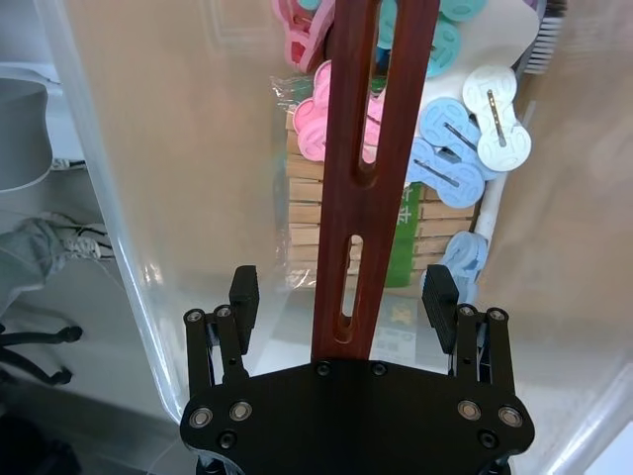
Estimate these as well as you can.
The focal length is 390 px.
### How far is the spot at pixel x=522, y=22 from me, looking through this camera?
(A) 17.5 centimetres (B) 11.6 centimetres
(A)

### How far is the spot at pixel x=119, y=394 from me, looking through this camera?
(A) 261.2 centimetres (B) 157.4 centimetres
(B)

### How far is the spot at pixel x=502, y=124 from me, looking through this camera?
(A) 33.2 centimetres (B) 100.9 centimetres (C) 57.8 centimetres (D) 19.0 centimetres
(D)

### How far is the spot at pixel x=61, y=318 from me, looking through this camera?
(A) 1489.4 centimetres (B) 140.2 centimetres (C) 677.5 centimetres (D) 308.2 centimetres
(B)

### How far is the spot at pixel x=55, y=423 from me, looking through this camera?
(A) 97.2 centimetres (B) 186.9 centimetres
(B)

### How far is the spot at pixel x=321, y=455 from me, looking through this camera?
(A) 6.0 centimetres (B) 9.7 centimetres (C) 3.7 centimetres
(B)

